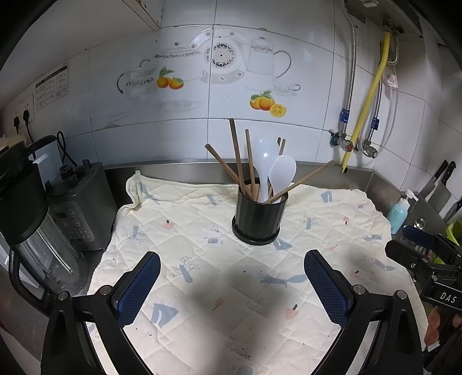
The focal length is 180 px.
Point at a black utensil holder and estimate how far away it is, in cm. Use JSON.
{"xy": [255, 223], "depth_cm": 34.6}
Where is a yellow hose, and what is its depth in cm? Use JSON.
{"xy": [363, 116], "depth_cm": 38.6}
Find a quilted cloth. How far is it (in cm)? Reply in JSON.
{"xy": [227, 306], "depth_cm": 25.9}
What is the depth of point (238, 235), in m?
0.38
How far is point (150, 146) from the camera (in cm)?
41.1
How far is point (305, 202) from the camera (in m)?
0.50
